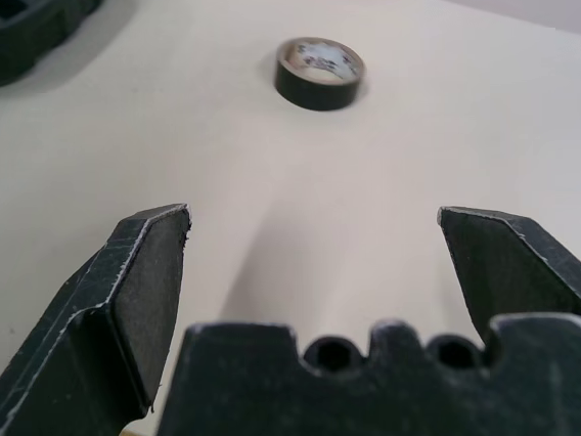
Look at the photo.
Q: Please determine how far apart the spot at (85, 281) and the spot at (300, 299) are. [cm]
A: Taking depth into account, the spot at (85, 281) and the spot at (300, 299) are 9.0 centimeters apart.
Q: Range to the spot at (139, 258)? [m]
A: The distance from the camera to the spot at (139, 258) is 0.068 meters.
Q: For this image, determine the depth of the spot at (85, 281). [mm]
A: The z-distance from the camera to the spot at (85, 281) is 62 millimeters.
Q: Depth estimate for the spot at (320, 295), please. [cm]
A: The camera sees the spot at (320, 295) at a depth of 14.4 centimeters.
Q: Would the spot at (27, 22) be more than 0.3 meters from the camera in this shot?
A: no
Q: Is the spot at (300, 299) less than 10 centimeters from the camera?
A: no
